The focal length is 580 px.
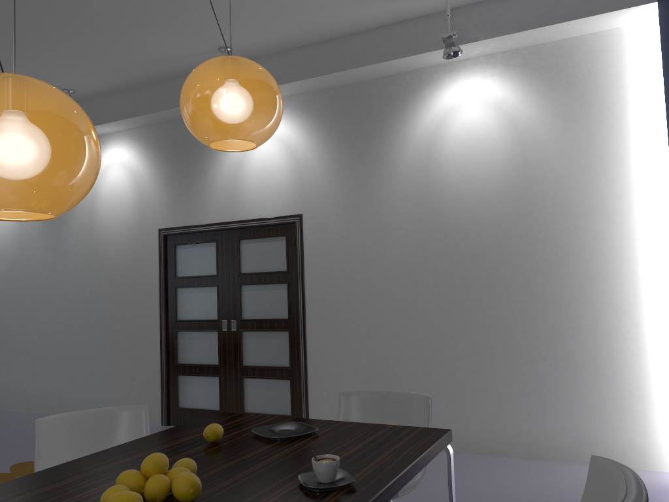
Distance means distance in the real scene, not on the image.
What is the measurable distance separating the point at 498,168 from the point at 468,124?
1.46 ft

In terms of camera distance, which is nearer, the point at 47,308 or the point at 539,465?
the point at 539,465

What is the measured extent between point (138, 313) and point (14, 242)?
2.26 meters

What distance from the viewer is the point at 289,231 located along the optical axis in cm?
548

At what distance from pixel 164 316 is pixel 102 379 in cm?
116

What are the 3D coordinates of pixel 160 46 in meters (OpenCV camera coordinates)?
(-1.51, -1.77, 5.01)

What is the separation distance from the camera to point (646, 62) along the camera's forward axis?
4186mm

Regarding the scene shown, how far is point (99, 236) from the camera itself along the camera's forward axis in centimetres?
657

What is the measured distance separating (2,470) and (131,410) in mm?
2580

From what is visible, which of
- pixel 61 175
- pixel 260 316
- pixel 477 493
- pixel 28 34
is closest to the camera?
pixel 61 175

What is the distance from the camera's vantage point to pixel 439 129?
191 inches

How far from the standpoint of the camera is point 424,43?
4.63 m

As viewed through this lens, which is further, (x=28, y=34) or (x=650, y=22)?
(x=28, y=34)

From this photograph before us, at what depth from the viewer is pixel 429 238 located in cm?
485

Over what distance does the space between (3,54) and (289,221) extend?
2.89 meters

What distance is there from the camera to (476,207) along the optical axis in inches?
184

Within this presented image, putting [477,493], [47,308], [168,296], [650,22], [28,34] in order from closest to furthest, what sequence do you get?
[477,493]
[650,22]
[28,34]
[168,296]
[47,308]

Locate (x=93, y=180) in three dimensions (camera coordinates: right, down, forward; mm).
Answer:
(-547, -160, 1317)

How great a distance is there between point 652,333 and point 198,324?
4.06 m

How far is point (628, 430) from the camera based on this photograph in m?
4.13

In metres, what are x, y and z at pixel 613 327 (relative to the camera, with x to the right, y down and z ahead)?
(2.02, 0.55, 4.21)

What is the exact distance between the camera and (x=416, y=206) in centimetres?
491

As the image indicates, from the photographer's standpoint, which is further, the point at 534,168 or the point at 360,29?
the point at 360,29
